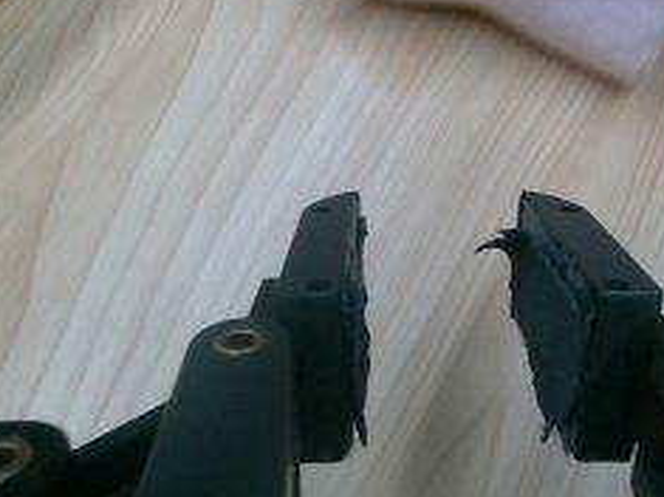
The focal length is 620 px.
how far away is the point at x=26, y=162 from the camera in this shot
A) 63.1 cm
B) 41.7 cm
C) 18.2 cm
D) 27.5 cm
C
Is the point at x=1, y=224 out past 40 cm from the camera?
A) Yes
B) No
B
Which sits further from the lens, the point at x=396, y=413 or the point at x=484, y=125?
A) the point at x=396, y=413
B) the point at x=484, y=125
B
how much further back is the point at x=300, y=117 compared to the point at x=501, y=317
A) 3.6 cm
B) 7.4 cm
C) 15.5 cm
A
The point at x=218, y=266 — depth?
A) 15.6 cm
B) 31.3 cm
A
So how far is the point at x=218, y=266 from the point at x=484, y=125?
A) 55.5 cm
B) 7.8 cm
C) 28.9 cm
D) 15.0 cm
B
